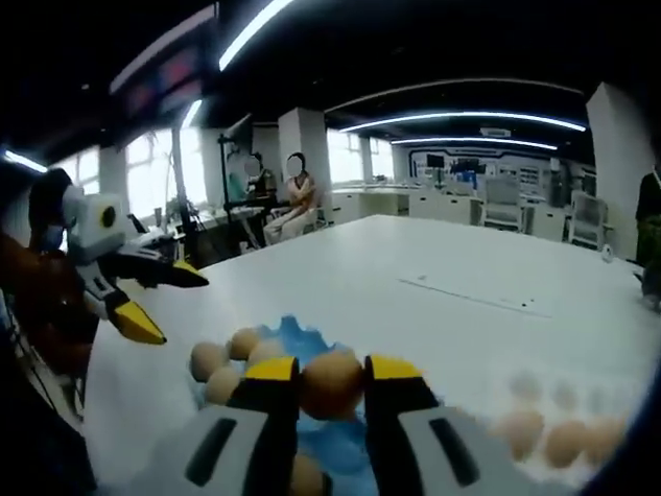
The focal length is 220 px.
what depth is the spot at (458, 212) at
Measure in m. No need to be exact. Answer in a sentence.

Relative to the camera, the spot at (458, 212) sits at a depth of 2.1 meters.

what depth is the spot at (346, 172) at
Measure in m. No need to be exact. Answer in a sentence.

Relative to the camera, the spot at (346, 172) sits at a depth of 5.7 meters.

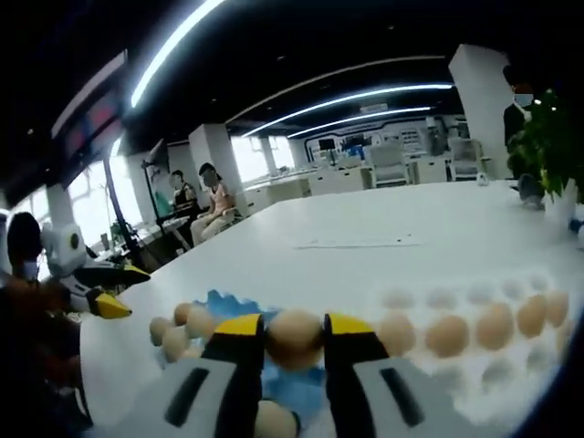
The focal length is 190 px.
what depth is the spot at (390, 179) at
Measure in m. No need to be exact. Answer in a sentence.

Relative to the camera, the spot at (390, 179) sits at a depth of 2.1 meters.

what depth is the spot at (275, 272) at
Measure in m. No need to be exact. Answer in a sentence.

Relative to the camera, the spot at (275, 272) sits at a depth of 0.4 meters.

